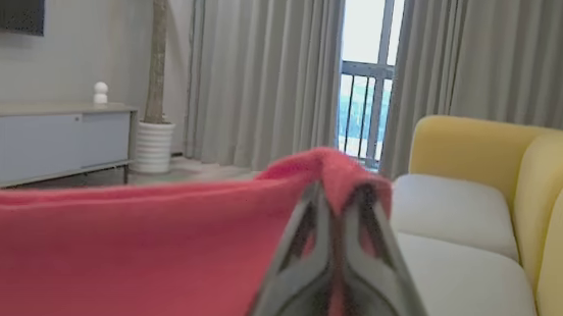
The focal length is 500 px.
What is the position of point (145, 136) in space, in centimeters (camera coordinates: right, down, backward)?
(-90.4, -14.8, -347.7)

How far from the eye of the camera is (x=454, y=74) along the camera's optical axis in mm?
3422

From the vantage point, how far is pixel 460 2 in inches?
132.36

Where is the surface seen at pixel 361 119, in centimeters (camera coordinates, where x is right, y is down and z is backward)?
(62.4, -29.9, -386.8)

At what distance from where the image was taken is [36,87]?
9.734 feet

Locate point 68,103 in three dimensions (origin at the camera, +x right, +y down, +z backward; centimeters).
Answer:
(-119.2, -31.0, -296.3)

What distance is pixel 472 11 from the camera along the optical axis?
3.33 meters

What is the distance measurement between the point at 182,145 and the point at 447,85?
87.56 inches

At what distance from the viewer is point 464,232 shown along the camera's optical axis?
5.334 feet

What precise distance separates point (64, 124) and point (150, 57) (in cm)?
111.3

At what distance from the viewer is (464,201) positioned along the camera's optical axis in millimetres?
2073

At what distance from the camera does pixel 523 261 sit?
1.57 meters

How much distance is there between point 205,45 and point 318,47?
96.9cm

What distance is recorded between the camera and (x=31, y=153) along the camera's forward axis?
2.57 metres

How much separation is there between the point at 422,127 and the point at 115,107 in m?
1.79

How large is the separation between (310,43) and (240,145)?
1.00 metres

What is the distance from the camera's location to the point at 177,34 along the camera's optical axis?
3952mm

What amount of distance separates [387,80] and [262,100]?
1.00 m
